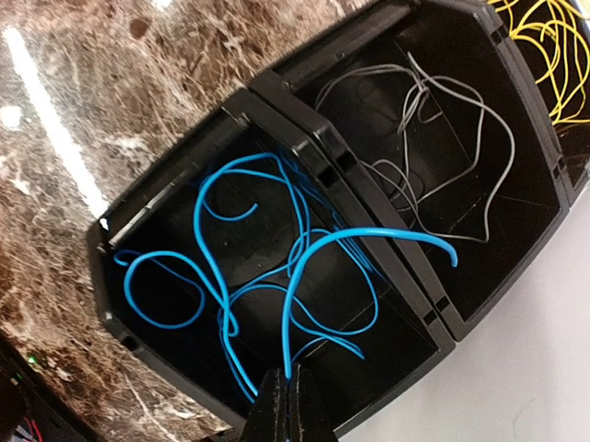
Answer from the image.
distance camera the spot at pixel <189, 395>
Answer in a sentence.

The camera is 13.1 cm from the spot at pixel <189, 395>.

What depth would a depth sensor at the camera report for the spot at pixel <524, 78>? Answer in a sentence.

I'd estimate 12.6 cm.

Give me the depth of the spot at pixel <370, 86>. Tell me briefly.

Somewhere near 19.0 cm.

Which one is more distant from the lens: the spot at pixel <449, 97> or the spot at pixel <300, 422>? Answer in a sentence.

The more distant is the spot at pixel <449, 97>.

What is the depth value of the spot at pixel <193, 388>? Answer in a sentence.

The depth is 13.0 cm.

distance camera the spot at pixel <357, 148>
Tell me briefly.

19.8 cm or so.

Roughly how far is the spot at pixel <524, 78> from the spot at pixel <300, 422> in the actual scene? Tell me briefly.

Roughly 18.9 cm.

